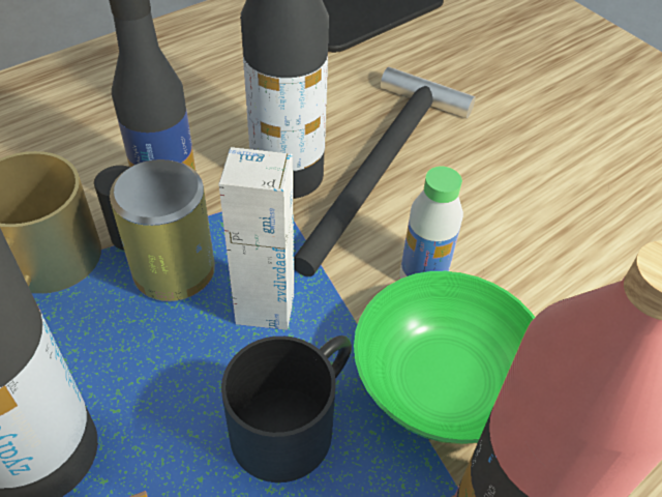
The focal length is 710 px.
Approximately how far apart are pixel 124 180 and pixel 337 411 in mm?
255

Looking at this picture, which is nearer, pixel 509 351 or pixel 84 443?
pixel 84 443

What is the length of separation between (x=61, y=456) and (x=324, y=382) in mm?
189

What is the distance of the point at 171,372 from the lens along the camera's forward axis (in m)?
0.599

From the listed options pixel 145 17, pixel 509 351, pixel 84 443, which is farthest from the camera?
pixel 509 351

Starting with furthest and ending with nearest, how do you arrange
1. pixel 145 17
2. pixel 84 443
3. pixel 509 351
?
pixel 509 351, pixel 145 17, pixel 84 443

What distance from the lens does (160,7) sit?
259.5 cm

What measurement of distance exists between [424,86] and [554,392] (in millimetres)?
559

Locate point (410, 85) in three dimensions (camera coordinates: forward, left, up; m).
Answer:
(0.827, -0.093, 0.190)

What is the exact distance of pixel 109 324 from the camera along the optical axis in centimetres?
62.8

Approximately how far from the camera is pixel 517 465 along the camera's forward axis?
0.373 metres

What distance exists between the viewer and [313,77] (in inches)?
24.76

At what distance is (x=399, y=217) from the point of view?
2.368 feet

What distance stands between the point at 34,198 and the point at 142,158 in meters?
0.115

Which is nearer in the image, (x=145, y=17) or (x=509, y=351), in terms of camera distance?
(x=145, y=17)

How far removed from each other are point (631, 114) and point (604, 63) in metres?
0.103

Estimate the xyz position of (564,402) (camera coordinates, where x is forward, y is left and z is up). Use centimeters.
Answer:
(32.1, -10.7, -7.0)

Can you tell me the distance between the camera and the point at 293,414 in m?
0.573

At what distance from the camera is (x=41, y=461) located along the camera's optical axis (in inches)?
19.08

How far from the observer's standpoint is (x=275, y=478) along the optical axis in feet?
1.753

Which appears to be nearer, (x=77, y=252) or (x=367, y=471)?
(x=367, y=471)

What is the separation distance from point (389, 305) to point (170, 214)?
19.7 cm

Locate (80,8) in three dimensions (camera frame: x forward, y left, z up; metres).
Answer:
(2.569, 0.888, 0.849)
